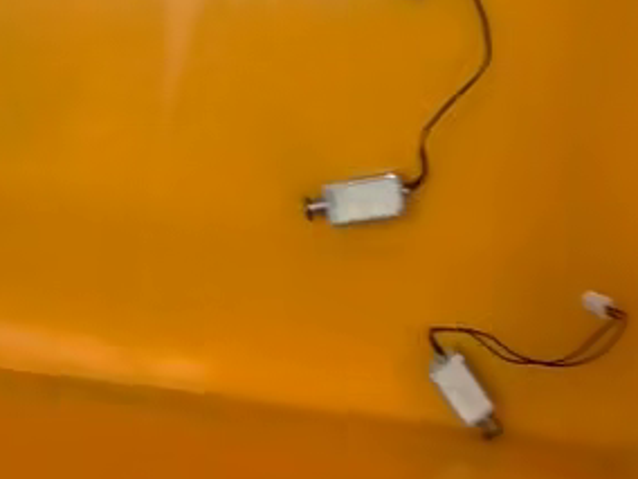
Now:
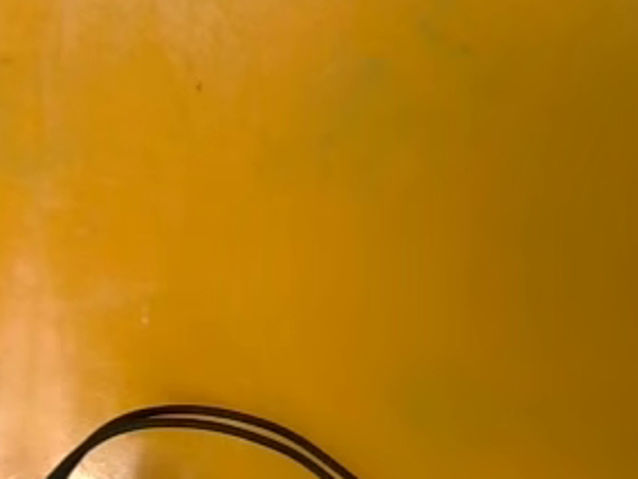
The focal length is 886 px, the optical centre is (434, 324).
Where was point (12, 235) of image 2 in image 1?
out of view
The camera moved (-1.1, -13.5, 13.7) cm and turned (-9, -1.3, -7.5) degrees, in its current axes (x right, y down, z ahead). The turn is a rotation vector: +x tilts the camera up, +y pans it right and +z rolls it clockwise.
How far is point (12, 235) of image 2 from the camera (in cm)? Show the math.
Same point in image 1: out of view, so can't triangulate
Depth by eye ~ 7.7 cm
